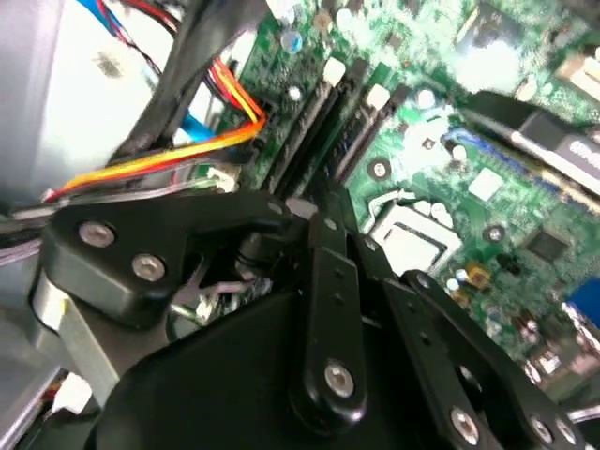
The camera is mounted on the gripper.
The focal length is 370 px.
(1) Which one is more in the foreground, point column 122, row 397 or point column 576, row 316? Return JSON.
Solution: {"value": "point column 122, row 397"}
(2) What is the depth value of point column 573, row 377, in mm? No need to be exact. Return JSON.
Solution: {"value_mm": 212}
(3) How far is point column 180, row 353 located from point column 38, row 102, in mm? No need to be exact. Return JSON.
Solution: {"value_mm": 196}
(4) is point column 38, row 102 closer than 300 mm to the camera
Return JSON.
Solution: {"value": true}
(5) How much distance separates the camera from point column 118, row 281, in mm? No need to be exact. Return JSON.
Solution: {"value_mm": 68}
